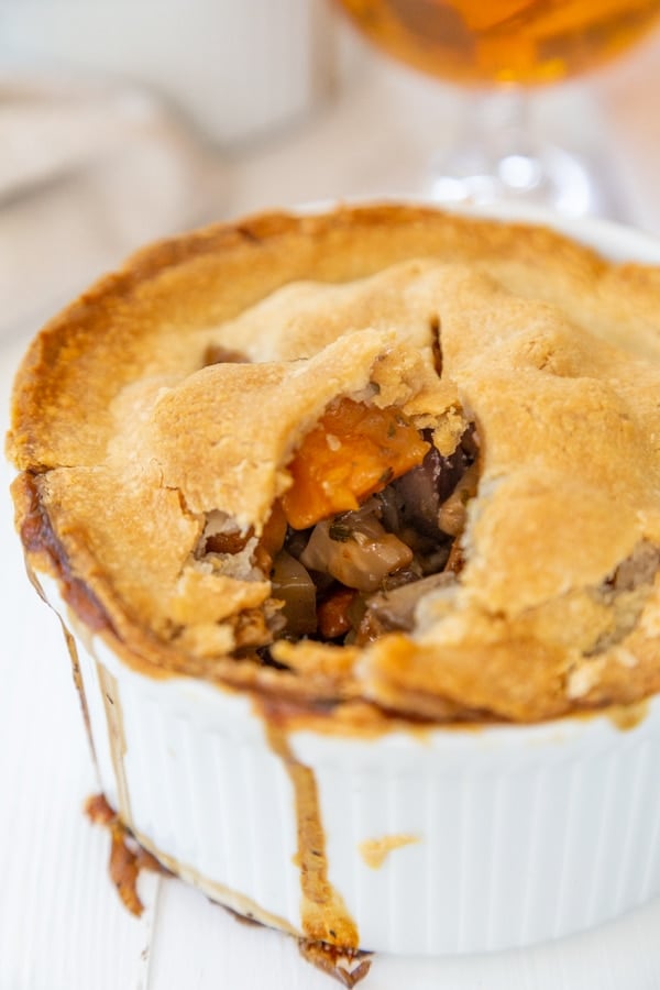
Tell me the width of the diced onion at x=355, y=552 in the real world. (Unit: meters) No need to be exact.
0.01 meters, roughly.

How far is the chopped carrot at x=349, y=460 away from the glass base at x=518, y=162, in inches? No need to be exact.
Roughly 9 inches.

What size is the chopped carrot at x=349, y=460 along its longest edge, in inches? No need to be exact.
1 inch, roughly.

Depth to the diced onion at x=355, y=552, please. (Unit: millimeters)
It's 308 millimeters away.

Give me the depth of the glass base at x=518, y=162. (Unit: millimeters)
The camera is 508 millimeters from the glass base at x=518, y=162.

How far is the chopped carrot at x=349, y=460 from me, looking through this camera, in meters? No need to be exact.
That's 0.30 meters.

